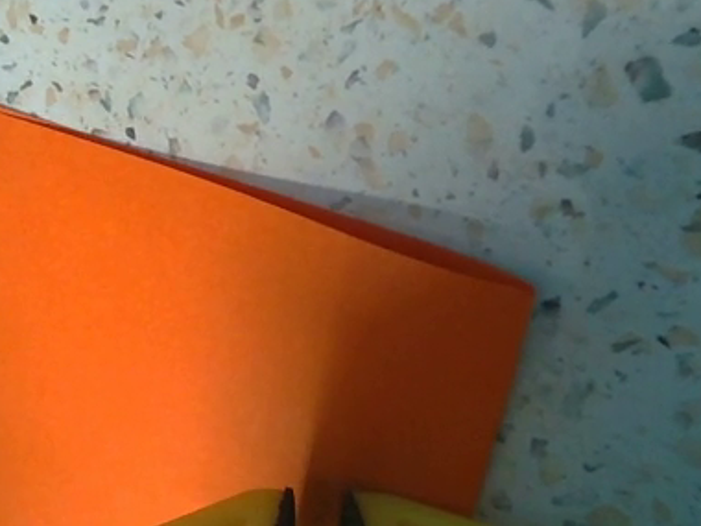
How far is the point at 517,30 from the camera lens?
0.08m

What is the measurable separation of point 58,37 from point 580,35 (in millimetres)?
68

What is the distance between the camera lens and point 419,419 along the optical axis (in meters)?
0.09

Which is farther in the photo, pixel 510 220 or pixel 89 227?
pixel 89 227

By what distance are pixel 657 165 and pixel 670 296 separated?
0.01 meters

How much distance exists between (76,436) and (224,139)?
0.05 meters

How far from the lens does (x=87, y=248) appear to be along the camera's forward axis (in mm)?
101

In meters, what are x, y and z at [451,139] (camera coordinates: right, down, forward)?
(0.011, -0.014, 0.080)

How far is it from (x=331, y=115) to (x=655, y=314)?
0.04m

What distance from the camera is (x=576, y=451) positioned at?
0.267 ft

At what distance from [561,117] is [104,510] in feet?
0.29

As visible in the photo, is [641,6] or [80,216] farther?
[80,216]

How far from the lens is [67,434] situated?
110 millimetres

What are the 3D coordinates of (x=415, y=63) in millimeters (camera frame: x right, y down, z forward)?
(7, -22, 80)

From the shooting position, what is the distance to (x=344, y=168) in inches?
3.36

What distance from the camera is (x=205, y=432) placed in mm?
99

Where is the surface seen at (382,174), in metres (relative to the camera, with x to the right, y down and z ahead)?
(0.004, -0.010, 0.084)

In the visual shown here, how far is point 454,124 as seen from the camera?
0.261 ft

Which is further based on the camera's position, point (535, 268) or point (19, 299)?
point (19, 299)

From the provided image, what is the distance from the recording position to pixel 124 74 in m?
0.09
